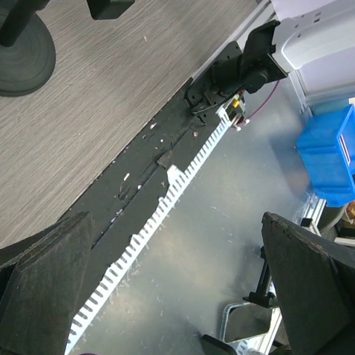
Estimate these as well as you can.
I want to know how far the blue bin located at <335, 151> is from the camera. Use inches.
Looks like 27.7 inches.
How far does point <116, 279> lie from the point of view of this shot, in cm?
41.6 centimetres from the camera.
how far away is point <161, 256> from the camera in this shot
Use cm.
Approximately 46.9 centimetres.
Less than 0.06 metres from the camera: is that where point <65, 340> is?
Nope.
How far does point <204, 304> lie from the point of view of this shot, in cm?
Close to 53.2 centimetres.
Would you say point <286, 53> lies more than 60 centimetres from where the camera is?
Nope.
